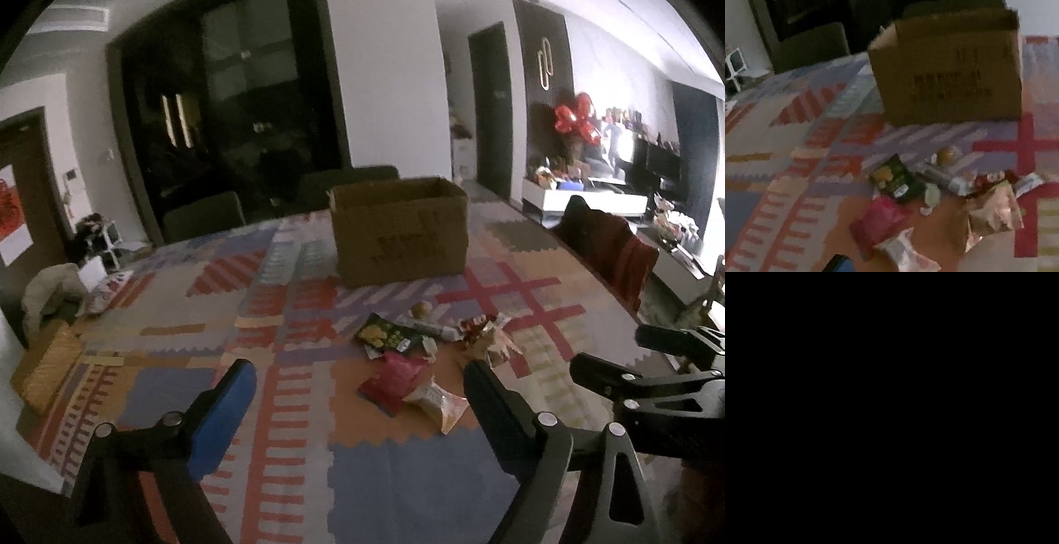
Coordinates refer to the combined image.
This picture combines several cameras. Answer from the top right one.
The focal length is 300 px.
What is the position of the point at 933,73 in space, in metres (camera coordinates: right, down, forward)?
(0.060, -0.094, 0.436)

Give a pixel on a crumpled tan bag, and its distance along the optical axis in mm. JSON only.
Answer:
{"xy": [993, 216], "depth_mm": 266}

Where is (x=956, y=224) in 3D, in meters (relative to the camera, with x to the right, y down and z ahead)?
(0.072, 0.101, 0.322)

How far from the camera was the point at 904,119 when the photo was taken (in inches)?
20.14

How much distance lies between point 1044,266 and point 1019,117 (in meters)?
0.26

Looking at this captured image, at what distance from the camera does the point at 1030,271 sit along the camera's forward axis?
244 millimetres

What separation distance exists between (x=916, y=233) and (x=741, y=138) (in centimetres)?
62.1

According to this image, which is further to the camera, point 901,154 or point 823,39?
point 823,39

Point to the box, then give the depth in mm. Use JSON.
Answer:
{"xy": [949, 75], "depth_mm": 430}

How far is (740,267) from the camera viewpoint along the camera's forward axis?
0.38 meters

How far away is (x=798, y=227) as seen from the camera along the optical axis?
403mm

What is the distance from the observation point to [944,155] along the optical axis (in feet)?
1.34

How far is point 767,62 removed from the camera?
213.4 centimetres

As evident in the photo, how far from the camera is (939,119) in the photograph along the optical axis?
0.49 meters

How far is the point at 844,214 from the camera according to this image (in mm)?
395

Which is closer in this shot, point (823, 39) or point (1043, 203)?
point (1043, 203)

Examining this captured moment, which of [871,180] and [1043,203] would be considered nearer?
[1043,203]

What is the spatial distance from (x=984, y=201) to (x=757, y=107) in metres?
0.85

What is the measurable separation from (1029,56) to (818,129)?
1.648ft
